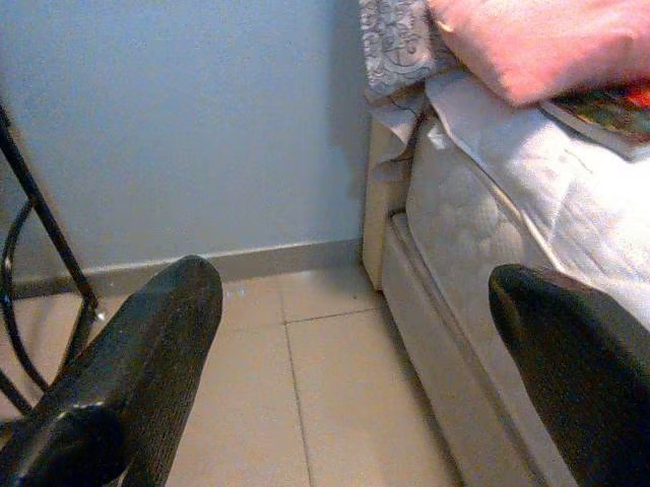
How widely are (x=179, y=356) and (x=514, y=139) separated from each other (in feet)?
1.78

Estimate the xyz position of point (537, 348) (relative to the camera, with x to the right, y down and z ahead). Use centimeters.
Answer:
(4.3, 2.1, 8.2)

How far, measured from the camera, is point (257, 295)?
3.500 feet

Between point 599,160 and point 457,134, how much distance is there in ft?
0.69

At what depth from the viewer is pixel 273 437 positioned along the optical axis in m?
0.78

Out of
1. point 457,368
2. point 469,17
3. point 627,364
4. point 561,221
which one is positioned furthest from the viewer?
point 457,368

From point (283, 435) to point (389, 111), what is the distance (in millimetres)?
627

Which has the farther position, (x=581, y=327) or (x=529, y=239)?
(x=529, y=239)

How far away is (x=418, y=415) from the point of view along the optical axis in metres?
0.80

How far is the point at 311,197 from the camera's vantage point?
39.87 inches

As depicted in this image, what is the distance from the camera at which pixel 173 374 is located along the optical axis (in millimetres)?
72

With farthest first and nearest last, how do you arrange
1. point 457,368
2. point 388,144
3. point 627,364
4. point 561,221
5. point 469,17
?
point 388,144 → point 457,368 → point 469,17 → point 561,221 → point 627,364

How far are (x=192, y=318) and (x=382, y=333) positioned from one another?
2.980 ft

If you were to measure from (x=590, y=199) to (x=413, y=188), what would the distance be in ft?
1.23

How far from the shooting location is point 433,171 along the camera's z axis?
0.69m

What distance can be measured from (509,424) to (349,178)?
0.63 meters

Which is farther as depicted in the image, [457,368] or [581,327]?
[457,368]

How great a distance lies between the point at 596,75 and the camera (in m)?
0.50

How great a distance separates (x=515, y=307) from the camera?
0.09m

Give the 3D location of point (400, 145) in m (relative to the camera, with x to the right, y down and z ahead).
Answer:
(0.141, -0.174, 0.750)

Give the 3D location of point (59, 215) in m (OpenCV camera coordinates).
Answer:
(-0.595, -0.059, 0.935)

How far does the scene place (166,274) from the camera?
0.277 feet

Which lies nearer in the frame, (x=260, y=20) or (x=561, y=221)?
(x=561, y=221)
